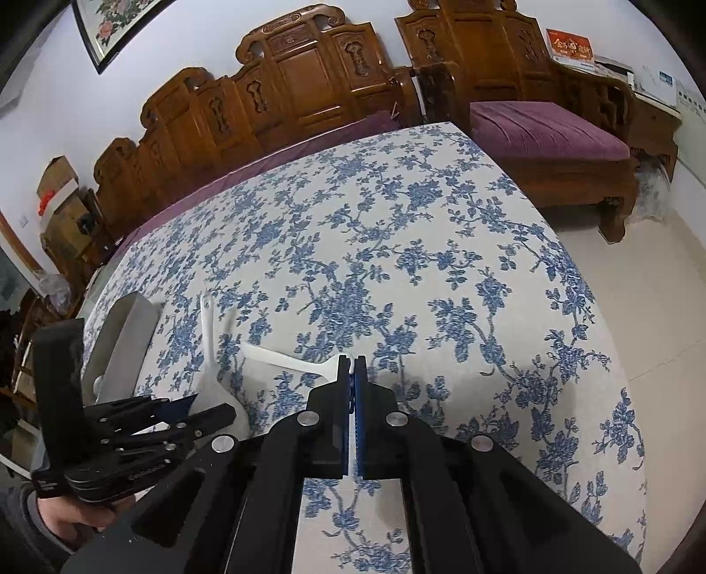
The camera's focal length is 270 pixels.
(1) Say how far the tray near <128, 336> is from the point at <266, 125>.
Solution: 113.2 centimetres
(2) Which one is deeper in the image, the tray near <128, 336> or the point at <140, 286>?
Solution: The point at <140, 286>
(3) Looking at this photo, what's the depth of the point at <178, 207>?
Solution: 116.4 centimetres
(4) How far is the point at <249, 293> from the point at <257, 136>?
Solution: 111.6 centimetres
